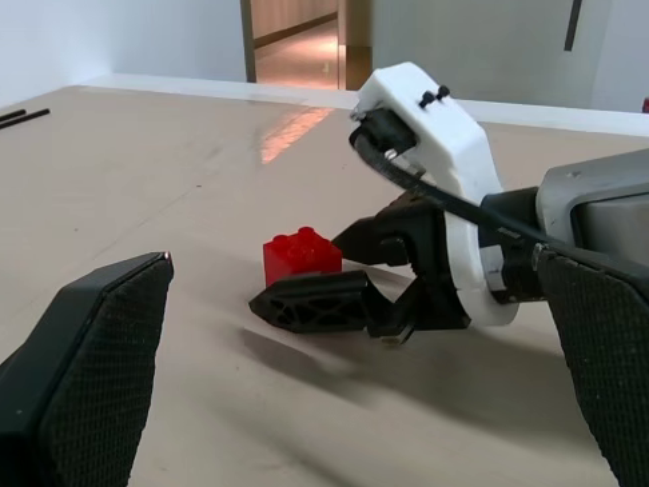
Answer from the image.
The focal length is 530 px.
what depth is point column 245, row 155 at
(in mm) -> about 518 millimetres
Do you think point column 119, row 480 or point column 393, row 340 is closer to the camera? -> point column 119, row 480
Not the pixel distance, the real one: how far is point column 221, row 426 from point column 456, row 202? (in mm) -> about 135 millimetres
